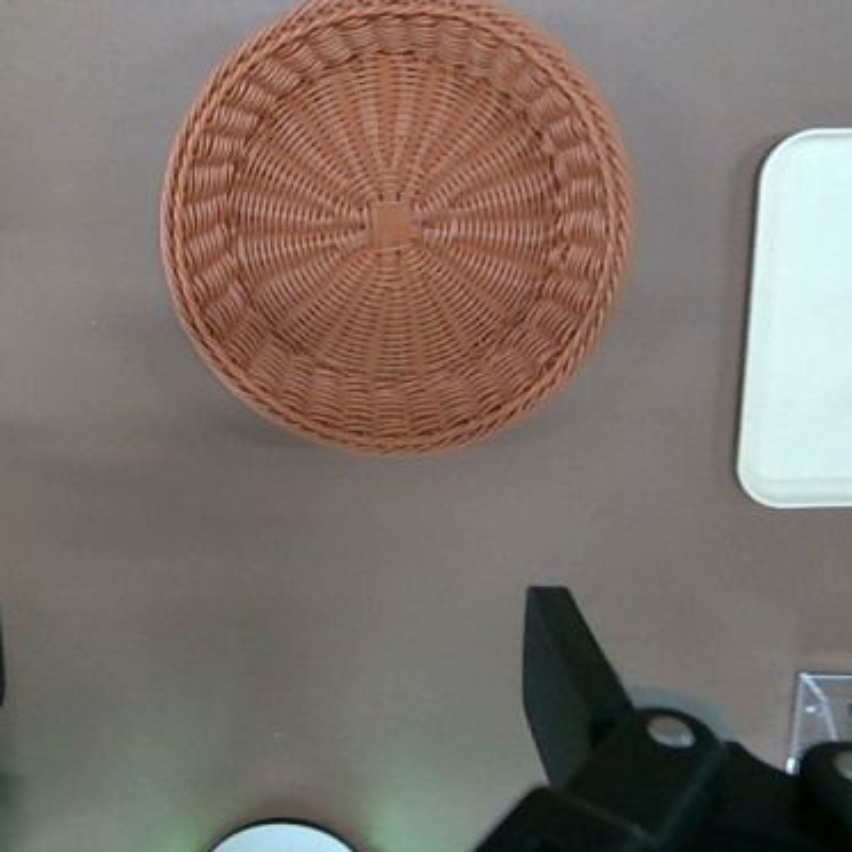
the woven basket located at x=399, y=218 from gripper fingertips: 44.8 centimeters
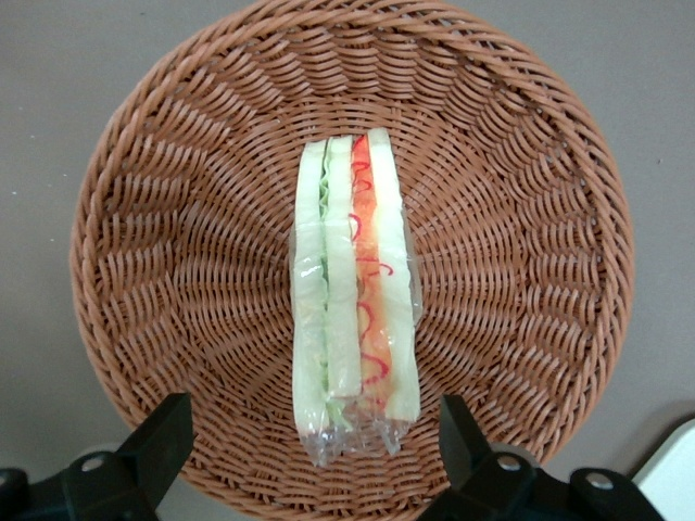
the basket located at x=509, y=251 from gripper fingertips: 15.4 centimeters
